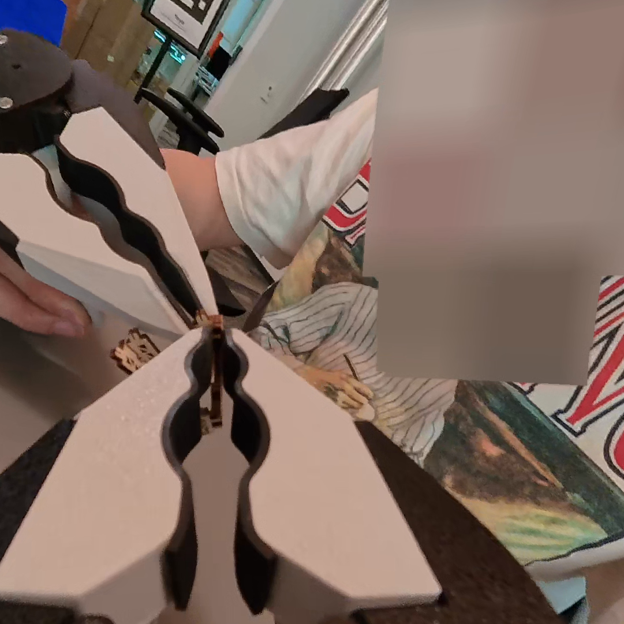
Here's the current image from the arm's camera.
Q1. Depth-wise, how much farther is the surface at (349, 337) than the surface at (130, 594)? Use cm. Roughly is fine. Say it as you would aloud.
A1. thirty-four centimetres

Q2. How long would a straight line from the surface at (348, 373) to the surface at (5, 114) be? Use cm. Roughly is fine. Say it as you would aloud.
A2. twenty-eight centimetres

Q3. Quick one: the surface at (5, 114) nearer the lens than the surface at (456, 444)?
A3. yep

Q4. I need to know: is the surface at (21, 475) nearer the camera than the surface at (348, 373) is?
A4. yep

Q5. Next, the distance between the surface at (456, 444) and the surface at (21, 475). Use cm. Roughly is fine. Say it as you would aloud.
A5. thirty centimetres

